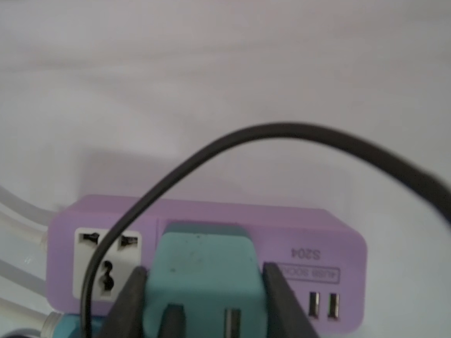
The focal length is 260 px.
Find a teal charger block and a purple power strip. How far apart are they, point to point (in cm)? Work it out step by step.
Teal charger block: pixel (204, 272), depth ~ 9.1 cm
Purple power strip: pixel (318, 250), depth ~ 12.4 cm
Gap across the image ~ 5.6 cm
Depth gap = 12.4 - 9.1 = 3.3 cm
Total distance = sqrt(gap across the image**2 + depth gap**2) = sqrt(5.6**2 + 3.3**2) = 6.5 cm
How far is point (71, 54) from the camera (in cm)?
15.5
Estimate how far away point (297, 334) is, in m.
0.07
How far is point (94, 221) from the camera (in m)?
0.13
